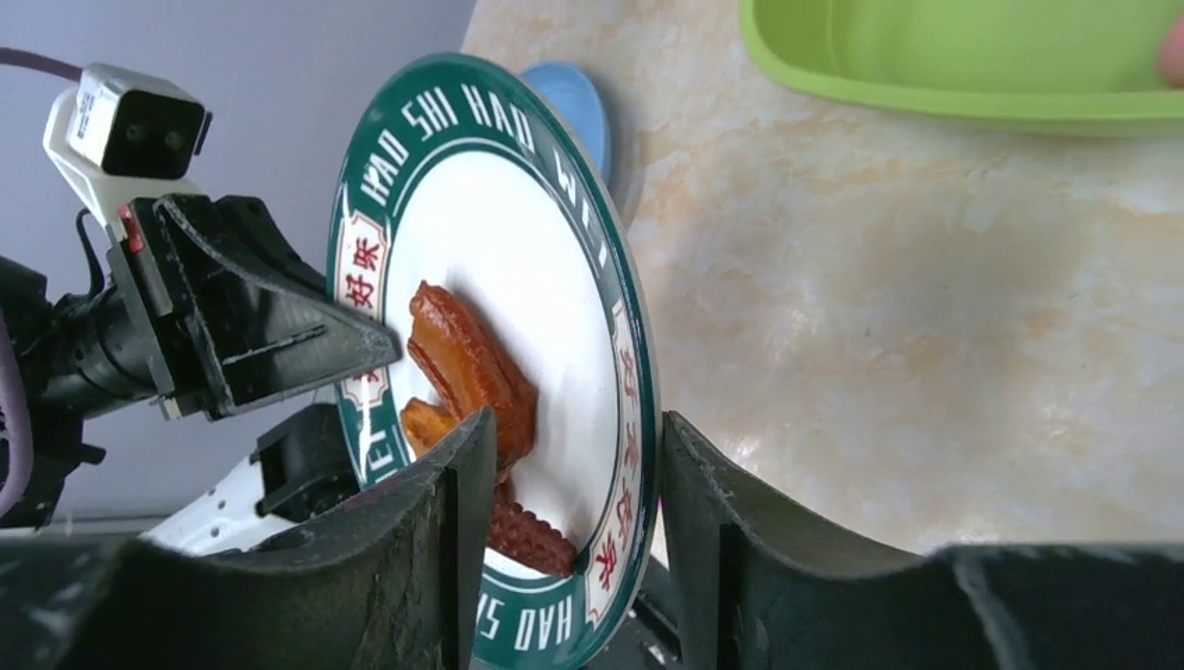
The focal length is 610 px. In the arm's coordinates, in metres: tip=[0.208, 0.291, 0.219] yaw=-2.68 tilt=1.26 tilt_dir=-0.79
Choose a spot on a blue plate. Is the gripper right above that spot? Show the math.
Blue plate: at (564, 87)
Spot straight below the gripper: (612, 426)
Error right in the image ≈ -0.192 m
Error up in the image ≈ 0.297 m
Image right, in the arm's axes = (cos(yaw), sin(yaw)) = (cos(-2.68), sin(-2.68)) = (-0.895, -0.445)
Image up, in the arm's axes = (-sin(yaw), cos(yaw)) = (0.445, -0.895)
Move = error right × image right + error up × image up = -0.192 × (-0.895, -0.445) + 0.297 × (0.445, -0.895) = (0.304, -0.180) m
Goal = tip + move = (0.208, 0.291) + (0.304, -0.180) = (0.512, 0.111) m
Distance to move = √(0.304² + (-0.180)²) = 0.353 m
Lined up (within 0.02 m)? 0.353 ≥ 0.02, so no
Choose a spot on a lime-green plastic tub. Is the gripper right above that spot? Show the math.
Lime-green plastic tub: at (1038, 66)
Spot straight below the gripper: (612, 426)
Error right in the image ≈ 0.093 m
Error up in the image ≈ 0.168 m
Image right, in the arm's axes = (cos(yaw), sin(yaw)) = (cos(-2.68), sin(-2.68)) = (-0.895, -0.445)
Image up, in the arm's axes = (-sin(yaw), cos(yaw)) = (0.445, -0.895)
Move = error right × image right + error up × image up = 0.093 × (-0.895, -0.445) + 0.168 × (0.445, -0.895) = (-0.008, -0.192) m
Goal = tip + move = (0.208, 0.291) + (-0.008, -0.192) = (0.200, 0.099) m
Distance to move = √((-0.008)² + (-0.192)²) = 0.192 m
Lined up (within 0.02 m)? 0.192 ≥ 0.02, so no
